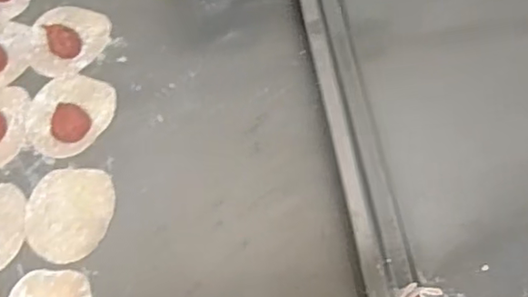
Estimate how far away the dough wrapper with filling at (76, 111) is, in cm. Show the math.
Endpoints: (27, 114), (115, 114)
Actual span ~ 8.3 cm
Span in the image = 115 - 27 = 88 px
Focal length ~ 610 px
Distance = focal length * actual span / span in the image = 610 * 8.3 / 88 = 57.5 cm
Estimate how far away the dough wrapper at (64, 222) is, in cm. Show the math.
Endpoints: (69, 168), (69, 264)
Actual span ~ 8.4 cm
Span in the image = 264 - 168 = 96 px
Distance = focal length * actual span / span in the image = 610 * 8.4 / 96 = 53.4 cm
